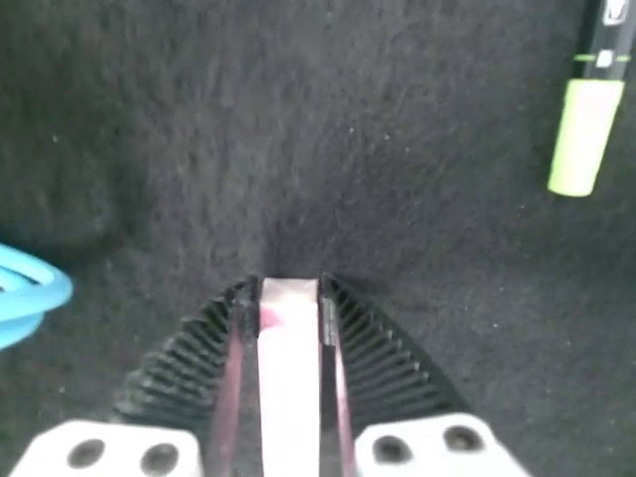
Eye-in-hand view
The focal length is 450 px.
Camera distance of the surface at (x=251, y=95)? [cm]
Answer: Roughly 10.8 cm.
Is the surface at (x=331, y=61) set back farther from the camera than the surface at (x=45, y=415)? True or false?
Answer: False.
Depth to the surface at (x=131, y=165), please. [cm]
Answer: Roughly 11.6 cm.
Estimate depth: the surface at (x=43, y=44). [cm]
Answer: Roughly 10.6 cm.
